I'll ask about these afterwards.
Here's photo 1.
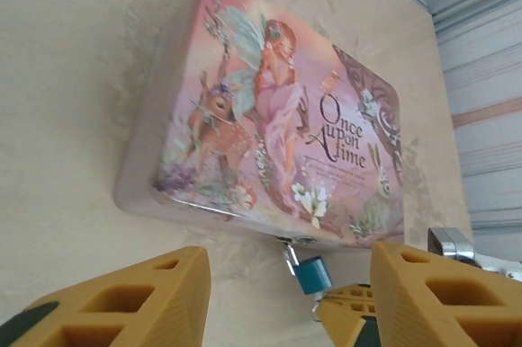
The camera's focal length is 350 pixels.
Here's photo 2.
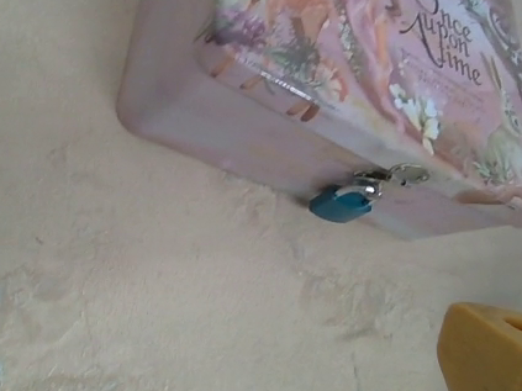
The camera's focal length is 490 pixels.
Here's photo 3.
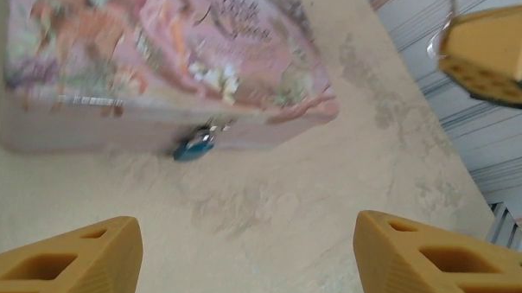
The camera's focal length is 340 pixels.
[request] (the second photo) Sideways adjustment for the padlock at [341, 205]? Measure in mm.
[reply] right by 73 mm
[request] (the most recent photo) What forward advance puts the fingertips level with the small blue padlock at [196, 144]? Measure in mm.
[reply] roughly 138 mm
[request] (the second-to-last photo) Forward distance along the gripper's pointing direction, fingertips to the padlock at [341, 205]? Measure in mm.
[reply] roughly 146 mm
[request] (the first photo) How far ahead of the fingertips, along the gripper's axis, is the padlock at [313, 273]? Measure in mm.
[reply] roughly 130 mm
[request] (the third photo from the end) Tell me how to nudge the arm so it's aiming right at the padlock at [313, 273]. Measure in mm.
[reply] right by 18 mm / down by 147 mm
